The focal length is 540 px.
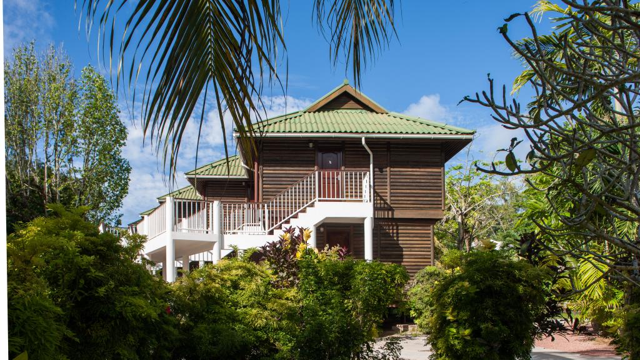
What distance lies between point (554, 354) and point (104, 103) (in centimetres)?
2012

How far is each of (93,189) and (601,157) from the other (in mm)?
23112

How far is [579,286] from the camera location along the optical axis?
10820 millimetres

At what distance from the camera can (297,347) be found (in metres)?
6.80

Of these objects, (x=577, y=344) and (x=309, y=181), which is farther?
(x=309, y=181)

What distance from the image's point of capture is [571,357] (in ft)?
33.9

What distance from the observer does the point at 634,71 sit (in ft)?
9.50

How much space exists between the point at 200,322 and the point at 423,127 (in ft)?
38.2

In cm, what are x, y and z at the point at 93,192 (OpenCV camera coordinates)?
(-993, 53, 2381)

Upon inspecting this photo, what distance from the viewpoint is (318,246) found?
1706 centimetres

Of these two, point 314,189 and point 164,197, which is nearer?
point 314,189

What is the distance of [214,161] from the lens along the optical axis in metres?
22.1

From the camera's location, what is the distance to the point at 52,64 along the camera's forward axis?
23.7 meters

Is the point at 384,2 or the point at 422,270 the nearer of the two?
the point at 384,2

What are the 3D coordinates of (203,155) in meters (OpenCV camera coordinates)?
(-0.43, -0.09, 1.98)

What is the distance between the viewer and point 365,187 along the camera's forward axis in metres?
15.6

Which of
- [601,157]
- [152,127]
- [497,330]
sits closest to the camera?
[152,127]

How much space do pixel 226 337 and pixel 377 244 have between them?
1075 centimetres

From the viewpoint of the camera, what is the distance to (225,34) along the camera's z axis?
6.59 feet

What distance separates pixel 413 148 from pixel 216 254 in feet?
23.5

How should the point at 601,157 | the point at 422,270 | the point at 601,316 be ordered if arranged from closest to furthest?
the point at 601,157
the point at 601,316
the point at 422,270

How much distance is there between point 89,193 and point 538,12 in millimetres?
19096

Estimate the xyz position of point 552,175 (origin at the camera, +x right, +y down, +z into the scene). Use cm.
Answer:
(147, -3, 342)
